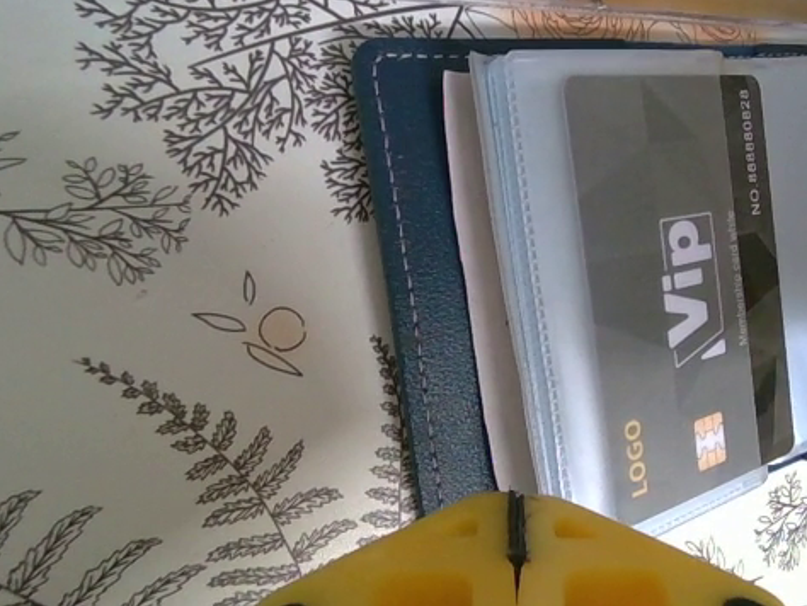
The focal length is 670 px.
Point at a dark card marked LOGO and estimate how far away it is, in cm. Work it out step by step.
Pixel: (692, 278)
Edges: (683, 216), (698, 355)
Span in pixels = sqrt((698 - 683)^2 + (355 - 216)^2) = 140 px
True span ≈ 2.9 cm
Distance from the camera = focal length * true span / span in pixels = 670 * 2.9 / 140 = 13.9 cm
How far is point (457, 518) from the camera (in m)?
0.082
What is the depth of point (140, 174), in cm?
9.7
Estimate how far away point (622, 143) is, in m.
0.128
